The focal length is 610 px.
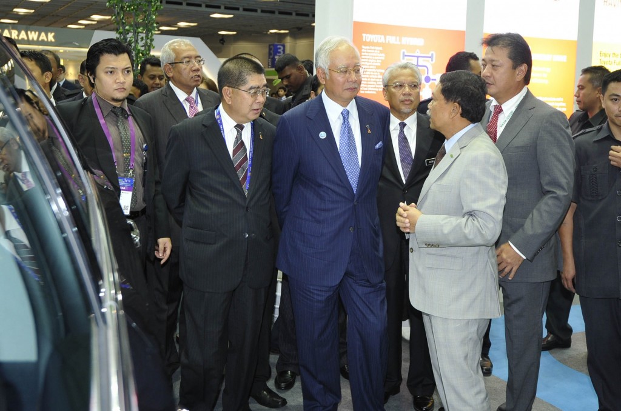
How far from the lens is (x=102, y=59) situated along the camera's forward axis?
9.57 ft

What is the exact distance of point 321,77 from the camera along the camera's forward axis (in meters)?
2.79

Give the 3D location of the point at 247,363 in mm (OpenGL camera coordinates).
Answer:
(-294, -734, -2812)

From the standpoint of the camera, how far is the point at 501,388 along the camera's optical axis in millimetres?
3363

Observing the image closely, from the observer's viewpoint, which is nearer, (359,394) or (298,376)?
(359,394)

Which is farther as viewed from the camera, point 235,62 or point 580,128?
point 580,128

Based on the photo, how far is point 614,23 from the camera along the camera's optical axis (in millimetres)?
6160

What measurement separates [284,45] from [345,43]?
60.5 feet

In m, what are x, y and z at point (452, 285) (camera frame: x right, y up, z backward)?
(0.53, -0.30, -2.29)

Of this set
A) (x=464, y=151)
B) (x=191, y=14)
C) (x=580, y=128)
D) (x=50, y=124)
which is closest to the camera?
(x=50, y=124)

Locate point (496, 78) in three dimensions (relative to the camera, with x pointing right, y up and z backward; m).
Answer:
(0.82, 0.56, -2.65)

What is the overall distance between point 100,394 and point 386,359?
2.12 metres

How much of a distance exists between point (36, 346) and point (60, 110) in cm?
209

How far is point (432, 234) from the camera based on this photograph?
2.26 meters

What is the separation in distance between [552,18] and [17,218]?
18.7 feet

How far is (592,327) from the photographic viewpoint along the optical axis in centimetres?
285

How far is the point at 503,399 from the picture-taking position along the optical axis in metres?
3.21

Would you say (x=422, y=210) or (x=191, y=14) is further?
(x=191, y=14)

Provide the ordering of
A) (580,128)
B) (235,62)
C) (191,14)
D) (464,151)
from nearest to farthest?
(464,151) < (235,62) < (580,128) < (191,14)

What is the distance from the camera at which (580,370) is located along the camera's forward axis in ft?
12.1

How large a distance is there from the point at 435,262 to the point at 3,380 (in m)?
1.70

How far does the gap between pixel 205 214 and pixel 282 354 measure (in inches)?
46.9

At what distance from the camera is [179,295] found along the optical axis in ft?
11.7
